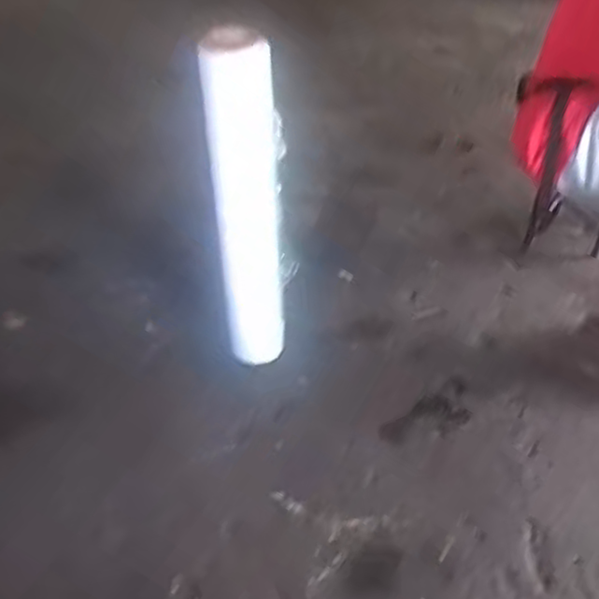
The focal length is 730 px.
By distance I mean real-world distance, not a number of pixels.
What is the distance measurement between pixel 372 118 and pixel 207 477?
49.36 inches

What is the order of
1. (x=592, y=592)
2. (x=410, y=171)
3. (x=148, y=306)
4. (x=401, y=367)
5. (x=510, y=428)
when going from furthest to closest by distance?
(x=410, y=171) > (x=148, y=306) > (x=401, y=367) > (x=510, y=428) > (x=592, y=592)

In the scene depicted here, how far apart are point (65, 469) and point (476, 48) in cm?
171.6

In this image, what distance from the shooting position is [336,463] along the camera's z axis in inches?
42.82

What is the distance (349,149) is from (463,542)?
112.0 centimetres

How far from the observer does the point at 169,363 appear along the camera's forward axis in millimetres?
1284

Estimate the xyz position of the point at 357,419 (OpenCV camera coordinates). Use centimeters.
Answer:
(9.3, 19.1, 115.6)

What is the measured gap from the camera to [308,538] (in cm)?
98.5

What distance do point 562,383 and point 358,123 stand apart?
1042 mm

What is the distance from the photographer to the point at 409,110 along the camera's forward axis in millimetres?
2042

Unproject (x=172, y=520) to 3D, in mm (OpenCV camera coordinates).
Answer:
(-173, 305, 1015)

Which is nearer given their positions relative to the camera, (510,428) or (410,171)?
(510,428)

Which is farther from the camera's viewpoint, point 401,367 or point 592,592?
point 401,367

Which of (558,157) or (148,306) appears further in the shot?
(148,306)

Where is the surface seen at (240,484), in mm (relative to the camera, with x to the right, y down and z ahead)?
(-84, 268, 1057)

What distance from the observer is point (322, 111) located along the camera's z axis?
2082 mm

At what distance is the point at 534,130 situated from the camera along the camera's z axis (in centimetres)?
123.1

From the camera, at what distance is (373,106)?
207.2cm

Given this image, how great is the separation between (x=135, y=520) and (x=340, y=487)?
28.5 cm

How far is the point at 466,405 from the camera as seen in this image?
3.844 feet

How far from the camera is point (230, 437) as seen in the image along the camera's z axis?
1.130 m

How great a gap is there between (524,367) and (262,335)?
45.3 cm

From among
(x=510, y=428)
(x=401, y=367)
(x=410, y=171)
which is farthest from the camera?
(x=410, y=171)
